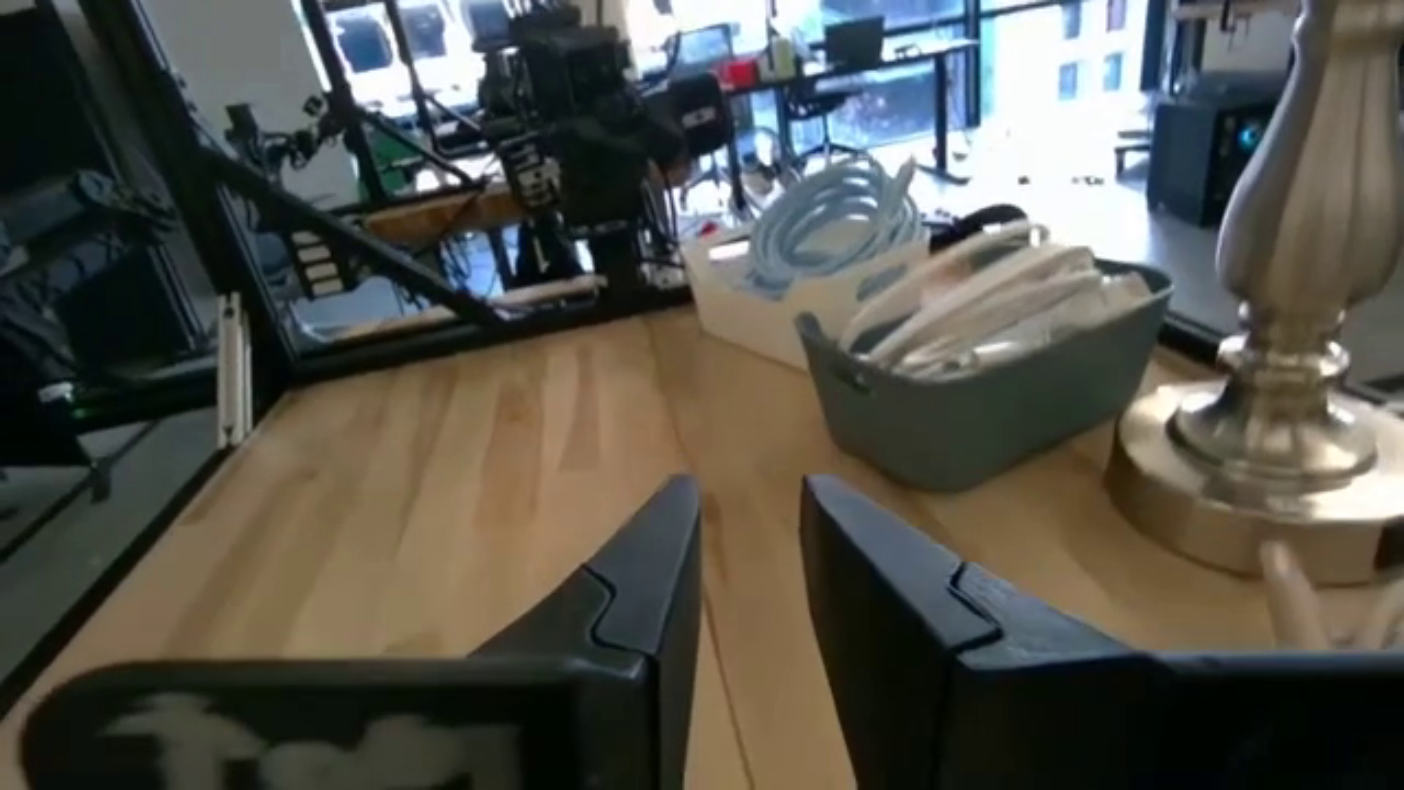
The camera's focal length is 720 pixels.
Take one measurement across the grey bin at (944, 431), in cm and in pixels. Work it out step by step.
Real span ≈ 19.2 cm
Edge pixels: (823, 412), (1149, 354)
Span in the image = √((1149 - 823)² + (412 - 354)²) = 331 px
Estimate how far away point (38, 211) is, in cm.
68.3
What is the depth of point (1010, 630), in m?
0.063
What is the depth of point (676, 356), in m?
0.636
